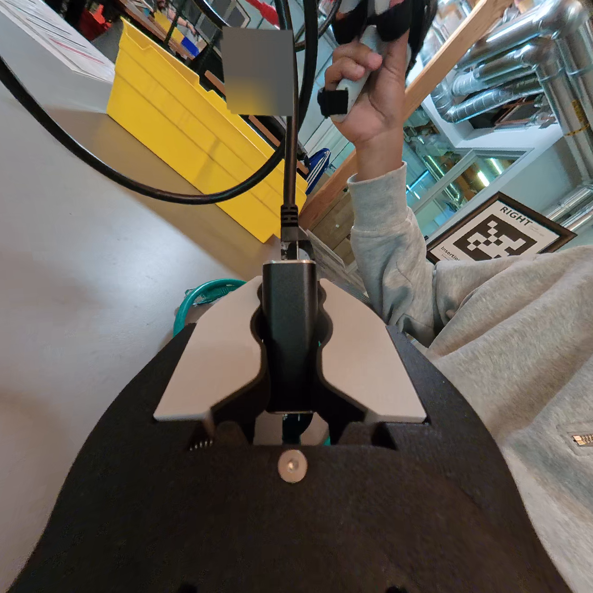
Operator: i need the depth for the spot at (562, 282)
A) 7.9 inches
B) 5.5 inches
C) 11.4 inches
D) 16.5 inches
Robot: C)
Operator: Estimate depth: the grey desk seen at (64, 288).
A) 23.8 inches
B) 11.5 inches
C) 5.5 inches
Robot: C)
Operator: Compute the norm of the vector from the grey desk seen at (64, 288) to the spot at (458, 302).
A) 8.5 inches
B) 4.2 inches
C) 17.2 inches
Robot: C)
